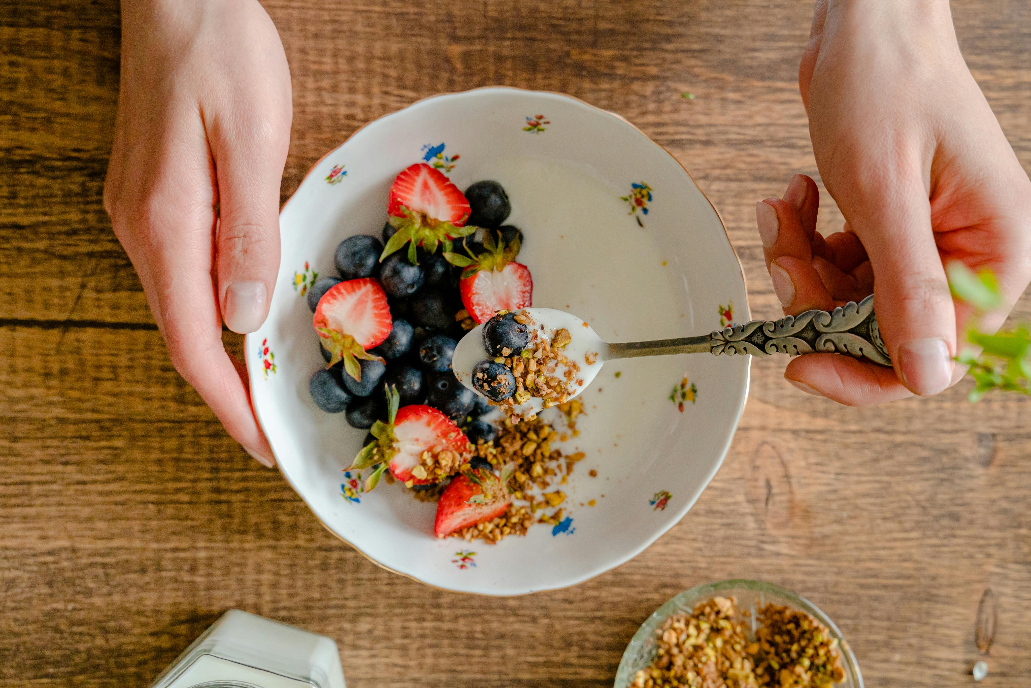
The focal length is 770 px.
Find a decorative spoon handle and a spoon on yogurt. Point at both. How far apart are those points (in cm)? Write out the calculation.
Decorative spoon handle: pixel (782, 337), depth ≈ 24.7 cm
Spoon on yogurt: pixel (594, 350), depth ≈ 29.6 cm
Difference across the image ≈ 5.5 cm
Depth difference = 29.6 − 24.7 = 4.9 cm
Straight-line distance = √(difference across the image² + depth difference²) = √(5.5² + 4.9²) = 7.4 cm
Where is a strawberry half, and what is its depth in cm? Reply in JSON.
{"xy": [414, 445], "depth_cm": 31.8}
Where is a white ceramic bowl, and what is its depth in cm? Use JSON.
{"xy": [568, 273], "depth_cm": 34.5}
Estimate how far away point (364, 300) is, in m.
0.317
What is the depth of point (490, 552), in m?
0.334
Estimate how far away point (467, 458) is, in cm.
32.5
